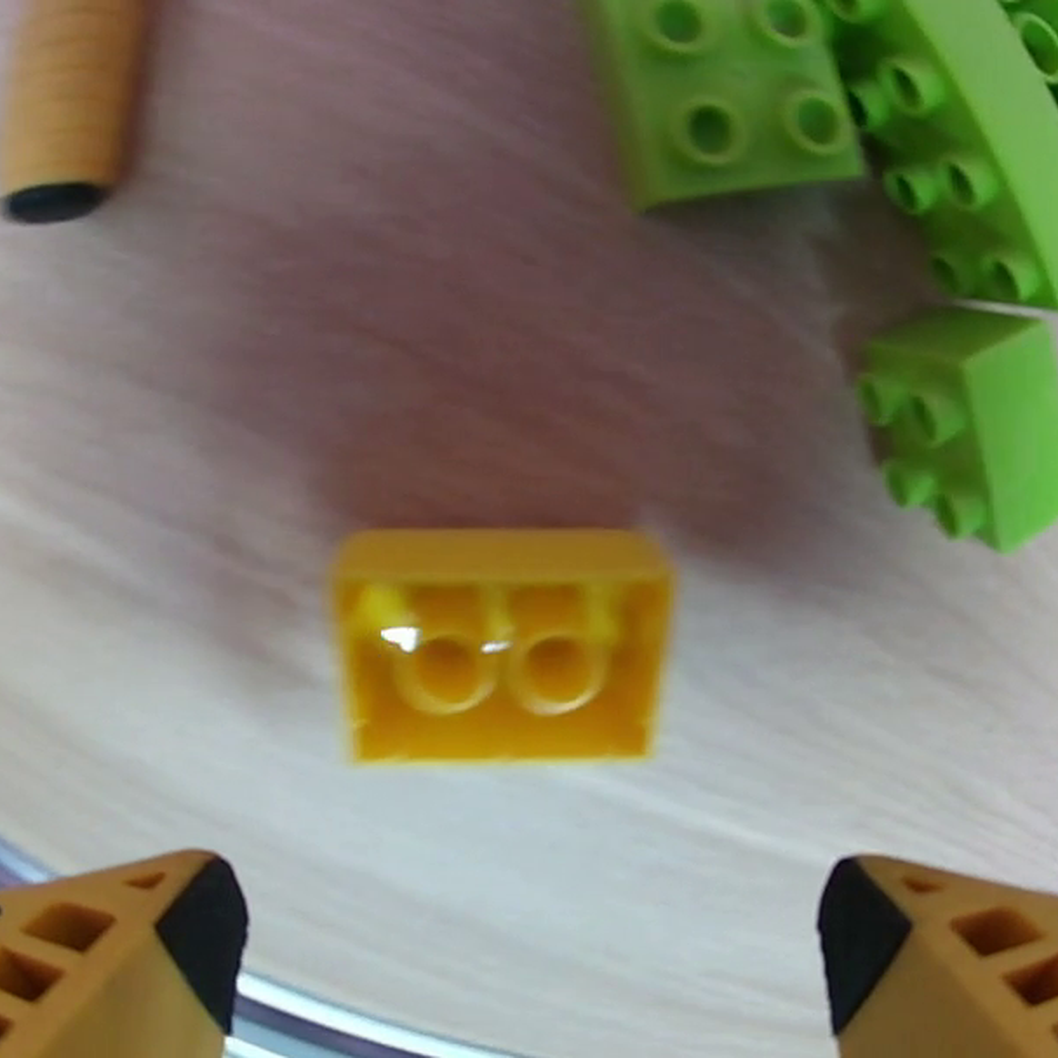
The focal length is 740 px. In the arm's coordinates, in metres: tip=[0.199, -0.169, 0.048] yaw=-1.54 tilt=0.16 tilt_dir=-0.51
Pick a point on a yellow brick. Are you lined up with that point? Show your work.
Yellow brick: pixel (503, 648)
Spot straight below the gripper: (515, 728)
Offset right in the image ≈ -0.003 m
Offset up in the image ≈ 0.026 m
Image right, in the arm's axes = (cos(yaw), sin(yaw)) = (cos(-1.54), sin(-1.54)) = (0.031, -1.000)
Image up, in the arm's axes = (-sin(yaw), cos(yaw)) = (1.000, 0.031)
Move = offset right × image right + offset up × image up = -0.003 × (0.031, -1.000) + 0.026 × (1.000, 0.031) = (0.026, 0.004) m
Goal = tip + move = (0.199, -0.169) + (0.026, 0.004) = (0.225, -0.165) m
Length of the move = √(0.026² + 0.004²) = 0.026 m
Lined up (within 0.02 m)? 0.026 ≥ 0.02, so no
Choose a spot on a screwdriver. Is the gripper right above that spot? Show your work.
Screwdriver: pixel (68, 105)
Spot straight below the gripper: (515, 728)
Offset right in the image ≈ -0.067 m
Offset up in the image ≈ 0.110 m
Image right, in the arm's axes = (cos(yaw), sin(yaw)) = (cos(-1.54), sin(-1.54)) = (0.031, -1.000)
Image up, in the arm's axes = (-sin(yaw), cos(yaw)) = (1.000, 0.031)
Move = offset right × image right + offset up × image up = -0.067 × (0.031, -1.000) + 0.110 × (1.000, 0.031) = (0.108, 0.070) m
Goal = tip + move = (0.199, -0.169) + (0.108, 0.070) = (0.307, -0.099) m
Length of the move = √(0.108² + 0.070²) = 0.129 m
Lined up (within 0.02 m)? 0.129 ≥ 0.02, so no
